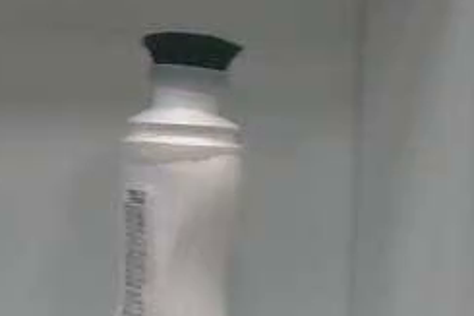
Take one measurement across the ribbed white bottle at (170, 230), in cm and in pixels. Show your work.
Real span ≈ 3.5 cm
Edge pixels: (122, 229), (232, 232)
Apparent span = √((232 - 122)² + (232 - 229)²) = 110 px
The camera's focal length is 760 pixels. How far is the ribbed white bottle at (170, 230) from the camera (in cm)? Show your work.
Depth = focal length · real span / apparent span = 760 · 3.5 / 110 = 24.2 cm
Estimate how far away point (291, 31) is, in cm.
31.0
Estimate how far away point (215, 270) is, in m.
0.24
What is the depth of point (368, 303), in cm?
30.6
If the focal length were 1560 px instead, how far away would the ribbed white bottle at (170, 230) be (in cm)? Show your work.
Depth = focal length · real span / apparent span = 1560 · 3.5 / 110 = 49.6 cm
